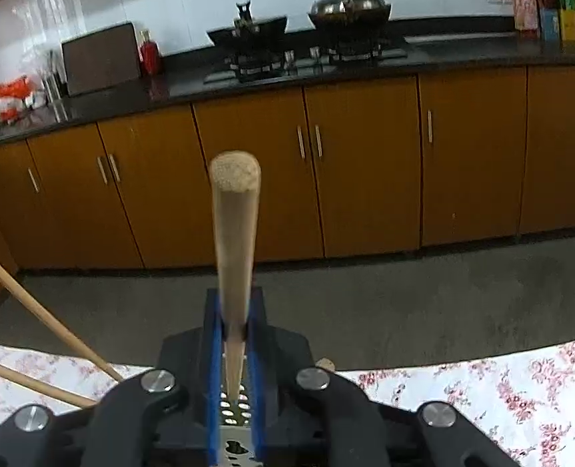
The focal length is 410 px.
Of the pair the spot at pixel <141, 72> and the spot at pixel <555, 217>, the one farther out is the spot at pixel <141, 72>.
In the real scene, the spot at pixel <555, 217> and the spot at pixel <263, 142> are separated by 1.23 metres, point to point.
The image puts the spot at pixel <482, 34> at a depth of 1.57 metres.
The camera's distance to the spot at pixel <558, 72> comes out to 1.14 metres.
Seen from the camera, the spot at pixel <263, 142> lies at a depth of 1.38 metres.
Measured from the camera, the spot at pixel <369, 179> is 1.43 metres away.
